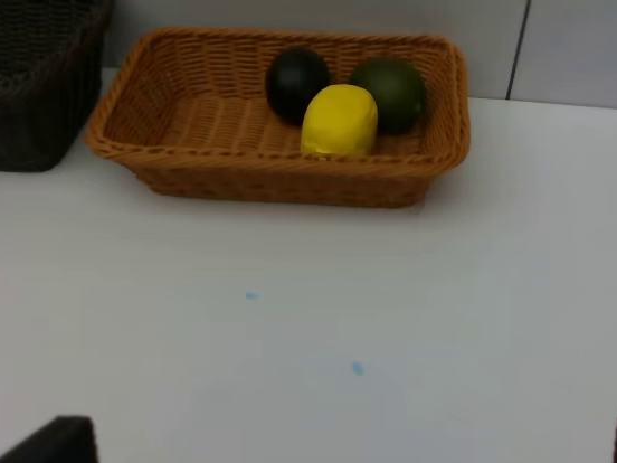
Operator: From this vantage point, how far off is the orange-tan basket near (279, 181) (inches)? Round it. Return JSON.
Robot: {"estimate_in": 20}
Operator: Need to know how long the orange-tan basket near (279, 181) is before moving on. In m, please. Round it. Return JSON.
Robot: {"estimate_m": 0.29}
